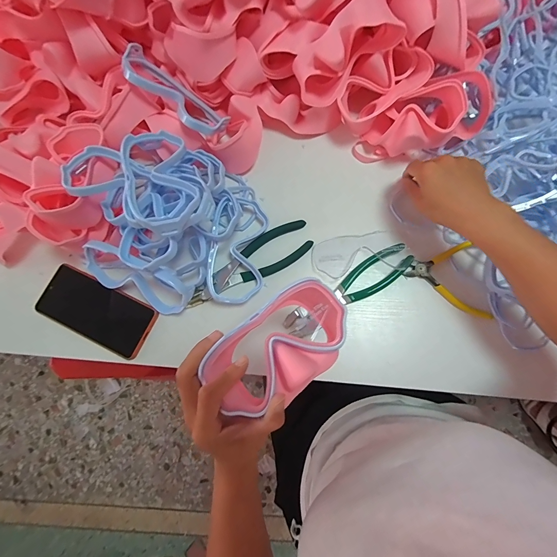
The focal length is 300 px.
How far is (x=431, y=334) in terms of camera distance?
0.42m

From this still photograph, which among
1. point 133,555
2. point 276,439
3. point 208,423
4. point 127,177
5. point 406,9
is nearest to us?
point 208,423

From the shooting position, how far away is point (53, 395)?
1178 millimetres

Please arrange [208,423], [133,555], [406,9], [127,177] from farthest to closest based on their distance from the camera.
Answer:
[133,555], [406,9], [127,177], [208,423]

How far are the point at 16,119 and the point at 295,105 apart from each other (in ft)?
1.40

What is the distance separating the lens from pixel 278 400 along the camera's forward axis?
0.26m

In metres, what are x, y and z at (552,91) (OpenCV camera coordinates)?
(0.395, -0.269, 0.439)

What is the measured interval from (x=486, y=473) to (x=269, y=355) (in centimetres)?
18.7

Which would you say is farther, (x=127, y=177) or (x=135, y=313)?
(x=135, y=313)

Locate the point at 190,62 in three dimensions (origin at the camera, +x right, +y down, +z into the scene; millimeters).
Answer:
(-117, -289, 406)

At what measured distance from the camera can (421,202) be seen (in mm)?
377

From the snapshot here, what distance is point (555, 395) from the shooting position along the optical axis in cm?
38.9

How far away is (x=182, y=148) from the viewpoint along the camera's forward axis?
0.39m

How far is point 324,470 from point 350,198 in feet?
1.33

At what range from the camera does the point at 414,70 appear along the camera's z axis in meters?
0.43

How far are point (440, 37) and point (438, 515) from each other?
52.2 cm

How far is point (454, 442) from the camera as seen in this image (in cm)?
26.9

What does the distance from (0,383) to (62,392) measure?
246mm

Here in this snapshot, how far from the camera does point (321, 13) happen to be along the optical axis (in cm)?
38.7

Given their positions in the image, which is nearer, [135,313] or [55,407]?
[135,313]

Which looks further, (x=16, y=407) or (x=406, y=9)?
(x=16, y=407)

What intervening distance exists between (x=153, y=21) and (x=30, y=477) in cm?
154.8

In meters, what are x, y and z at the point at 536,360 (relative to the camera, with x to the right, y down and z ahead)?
(0.338, 0.108, 0.399)
